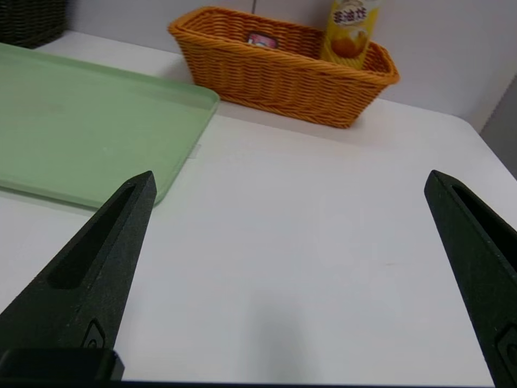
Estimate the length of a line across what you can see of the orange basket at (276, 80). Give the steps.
Physical size ≈ 25.2 cm
Edge pixels: (178, 43), (380, 91)
Size in pixels = √((380 − 178)² + (91 − 43)²) = 208 px
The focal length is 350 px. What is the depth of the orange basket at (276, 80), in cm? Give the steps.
Distance from the camera = focal length × physical size / size in pixels = 350 × 25.2 / 208 = 42.4 cm
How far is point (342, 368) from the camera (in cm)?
21.0
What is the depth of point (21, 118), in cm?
36.3
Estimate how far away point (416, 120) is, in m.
0.565
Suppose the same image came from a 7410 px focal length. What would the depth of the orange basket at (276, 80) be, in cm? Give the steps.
Distance from the camera = focal length × physical size / size in pixels = 7410 × 25.2 / 208 = 897.8 cm
